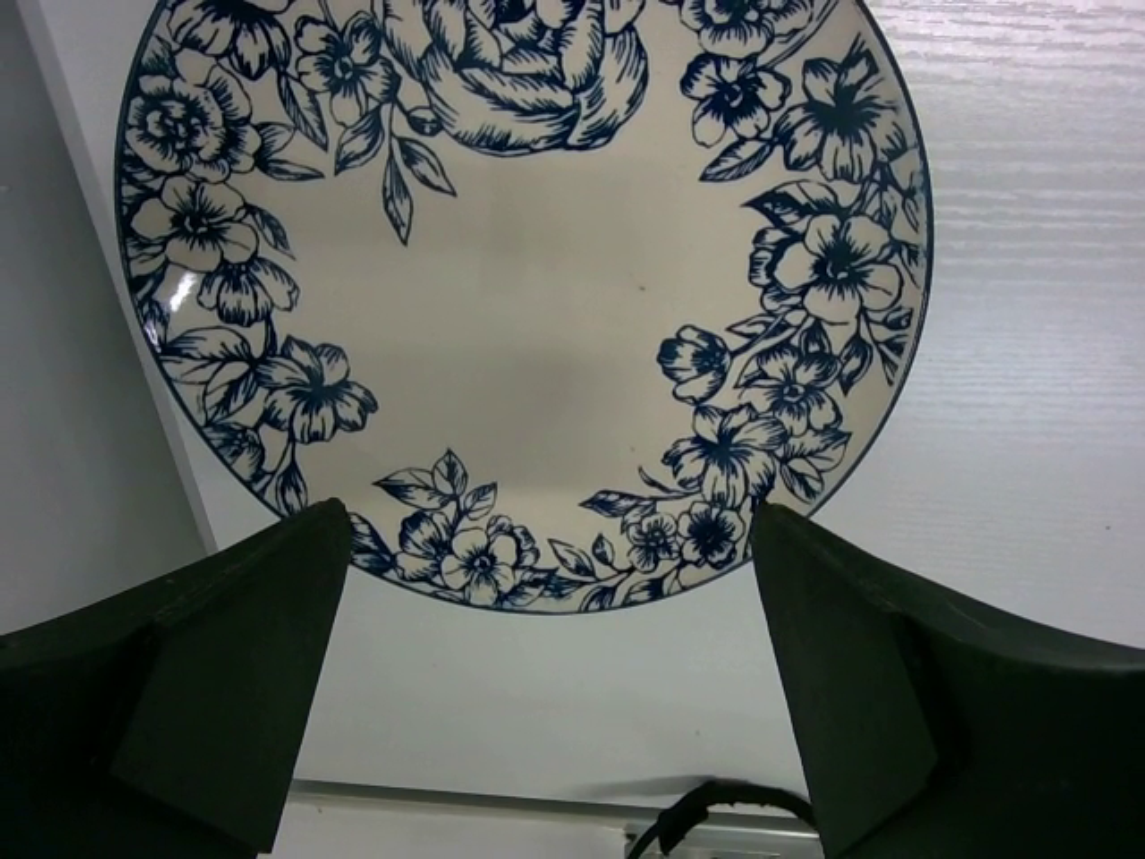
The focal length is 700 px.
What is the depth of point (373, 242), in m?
0.20
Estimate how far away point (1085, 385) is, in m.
0.21
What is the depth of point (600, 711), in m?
0.30
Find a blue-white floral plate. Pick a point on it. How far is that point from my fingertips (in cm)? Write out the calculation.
Where the fingertips would meet: pixel (547, 517), depth: about 14.9 cm
Blue-white floral plate: pixel (555, 281), depth: about 20.2 cm
Ahead = object depth - fingertip depth = 20.2 - 14.9 = 5.3 cm
Right of the fingertips: about 0.0 cm
Down from the fingertips: about -6.1 cm
Distance = sqrt(ahead^2 + right^2 + down^2) = sqrt(5.3^2 + 0.0^2 + (-6.1)^2) = 8.1 cm
